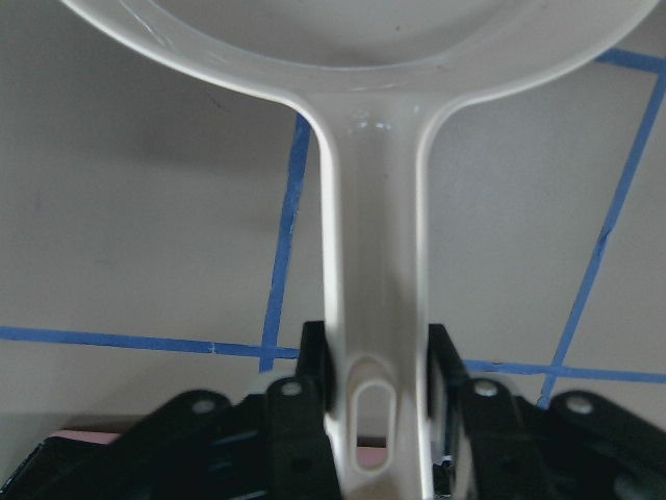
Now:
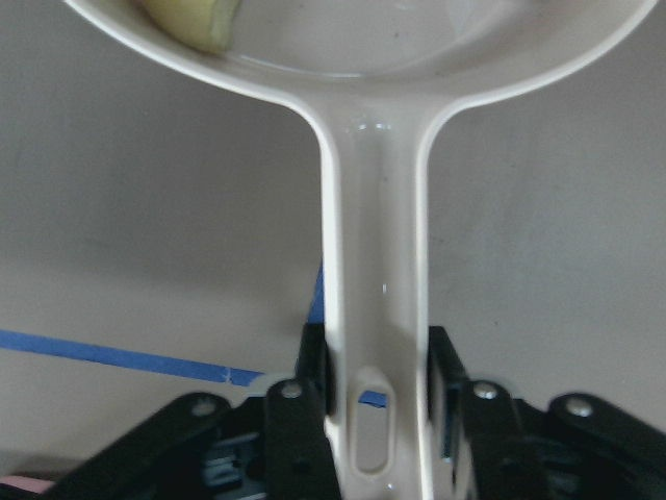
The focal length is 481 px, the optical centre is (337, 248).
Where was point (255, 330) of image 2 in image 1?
[230, 315]
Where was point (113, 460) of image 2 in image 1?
on the gripper
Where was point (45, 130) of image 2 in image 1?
[54, 183]
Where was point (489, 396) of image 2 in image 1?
on the gripper
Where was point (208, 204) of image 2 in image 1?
[185, 227]
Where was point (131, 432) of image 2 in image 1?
on the gripper
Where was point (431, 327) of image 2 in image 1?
on the gripper
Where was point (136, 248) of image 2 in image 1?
[134, 263]
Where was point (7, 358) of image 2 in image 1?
[48, 349]
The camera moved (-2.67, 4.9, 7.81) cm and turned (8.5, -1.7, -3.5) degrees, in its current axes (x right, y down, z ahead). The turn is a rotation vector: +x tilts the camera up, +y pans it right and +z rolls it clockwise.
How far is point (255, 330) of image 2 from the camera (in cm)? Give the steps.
Same point in image 1: (230, 315)
Lens distortion: small
With the camera's turn undone = (230, 315) rotated by (-8.5, 1.7, 3.5) degrees = (236, 383)
Disparity in y = 383 - 330 = 53 px
Pixels from centre = 383 - 248 = 135 px
Depth = (focal length * move down - pixels from centre * move ahead) / disparity = (481 * 4.9 - 135 * 7.81) / 53 = (2356.9 - 1054.35) / 53 = 1302.55 / 53 = 24.6 cm
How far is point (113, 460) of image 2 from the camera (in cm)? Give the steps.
Same point in image 1: it moves with the camera, so can't triangulate
Depth by eye: about 8.7 cm
